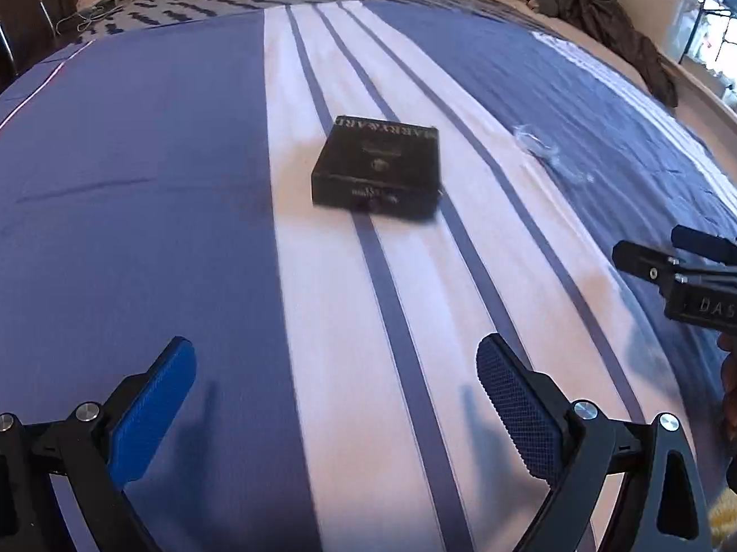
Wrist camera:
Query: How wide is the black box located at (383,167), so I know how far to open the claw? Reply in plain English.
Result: For the black box located at (383,167), the width is 6.7 centimeters.
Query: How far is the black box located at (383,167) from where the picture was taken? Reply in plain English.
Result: The z-distance from the camera to the black box located at (383,167) is 18.2 centimeters.
